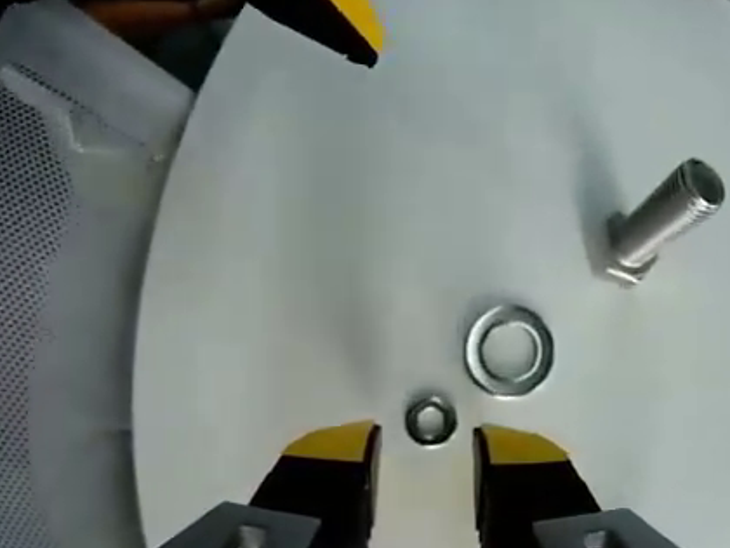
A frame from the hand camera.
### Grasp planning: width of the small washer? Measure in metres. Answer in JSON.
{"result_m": 0.019}

